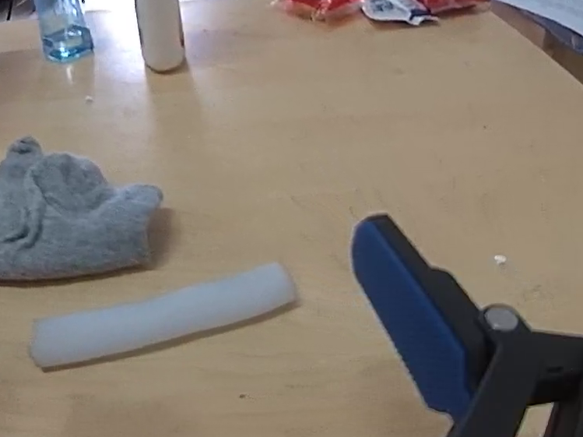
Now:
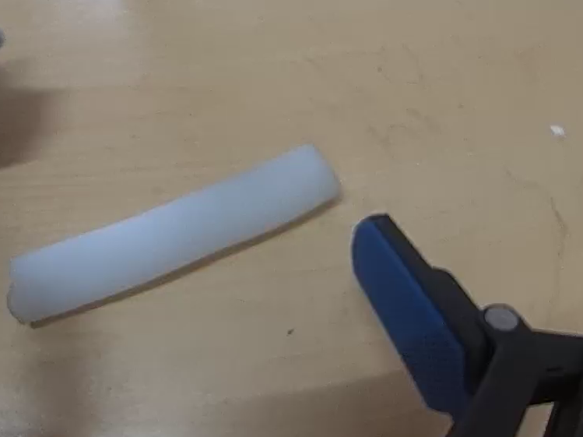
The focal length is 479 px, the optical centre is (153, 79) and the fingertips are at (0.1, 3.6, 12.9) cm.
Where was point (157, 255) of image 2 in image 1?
[149, 329]
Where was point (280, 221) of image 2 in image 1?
[248, 315]
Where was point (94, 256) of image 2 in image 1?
[100, 326]
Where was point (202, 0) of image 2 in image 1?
[218, 144]
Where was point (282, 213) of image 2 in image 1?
[250, 309]
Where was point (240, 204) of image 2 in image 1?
[218, 300]
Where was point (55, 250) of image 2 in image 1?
[71, 319]
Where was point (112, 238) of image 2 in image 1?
[117, 315]
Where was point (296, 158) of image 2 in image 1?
[265, 271]
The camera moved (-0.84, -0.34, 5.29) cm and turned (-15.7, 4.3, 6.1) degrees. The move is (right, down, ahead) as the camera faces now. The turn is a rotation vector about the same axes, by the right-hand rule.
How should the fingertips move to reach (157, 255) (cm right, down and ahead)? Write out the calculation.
Same point in image 1: (149, 329)
Lens distortion: too large to triangulate
Depth by eye ~ 13.5 cm
Right of the camera ~ 0.1 cm
Down from the camera ~ 5.2 cm
Offset = (right, down, depth) - fingertips = (0.1, 5.2, 13.5) - (0.1, 3.6, 12.9) = (0.0, 1.6, 0.6) cm
Would the fingertips close on that exact spot? maybe
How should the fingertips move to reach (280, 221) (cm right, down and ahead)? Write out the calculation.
Same point in image 1: (248, 315)
Lens distortion: too large to triangulate
Depth by eye ~ 13.7 cm
Right of the camera ~ 3.9 cm
Down from the camera ~ 4.3 cm
Offset = (right, down, depth) - fingertips = (3.9, 4.3, 13.7) - (0.1, 3.6, 12.9) = (3.8, 0.7, 0.8) cm
Would the fingertips close on that exact spot? maybe
